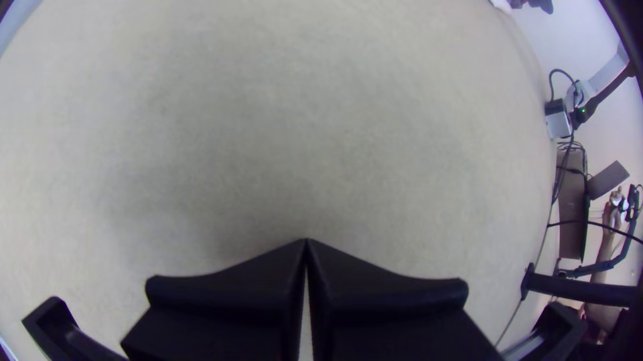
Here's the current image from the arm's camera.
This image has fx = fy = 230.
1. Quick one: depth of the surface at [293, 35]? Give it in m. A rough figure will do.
Close to 0.12m.
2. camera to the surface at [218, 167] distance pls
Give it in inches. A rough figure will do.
The surface at [218, 167] sits about 4in away.
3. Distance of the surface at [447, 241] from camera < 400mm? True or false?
True.
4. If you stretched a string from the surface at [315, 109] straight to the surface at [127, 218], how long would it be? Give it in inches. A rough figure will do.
Roughly 5in in a straight line.
